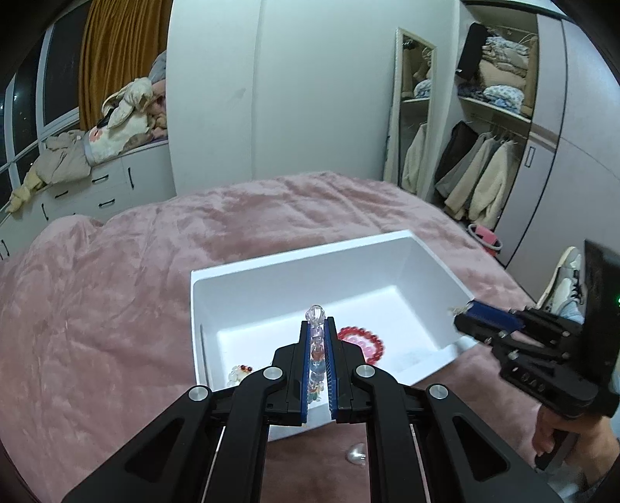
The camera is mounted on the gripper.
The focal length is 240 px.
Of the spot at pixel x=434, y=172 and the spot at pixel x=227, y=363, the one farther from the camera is the spot at pixel x=434, y=172.
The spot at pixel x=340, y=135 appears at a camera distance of 1.17 m.
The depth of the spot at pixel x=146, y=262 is 0.35 m.
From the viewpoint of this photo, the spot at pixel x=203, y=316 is 0.24 m away.
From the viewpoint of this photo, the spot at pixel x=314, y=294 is 0.31 m away.
